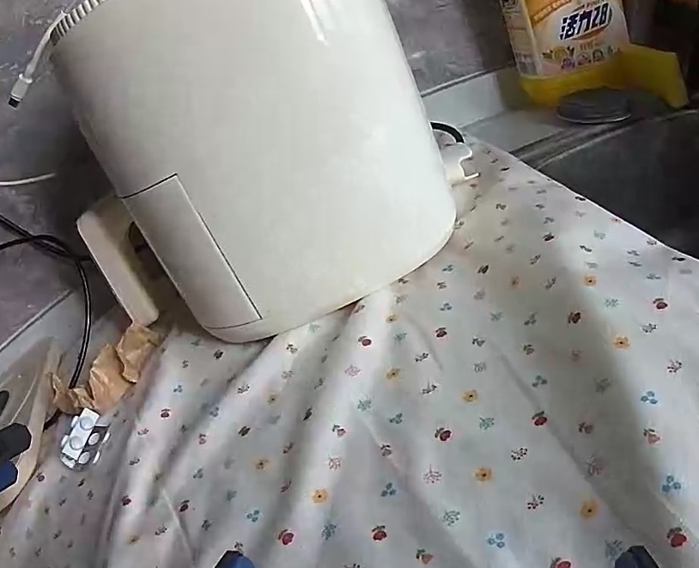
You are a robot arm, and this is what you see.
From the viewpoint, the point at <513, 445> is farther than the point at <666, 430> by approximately 4.1 cm.
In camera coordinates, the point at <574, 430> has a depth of 20.6 cm.
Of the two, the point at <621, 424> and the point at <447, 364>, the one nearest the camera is the point at <621, 424>.
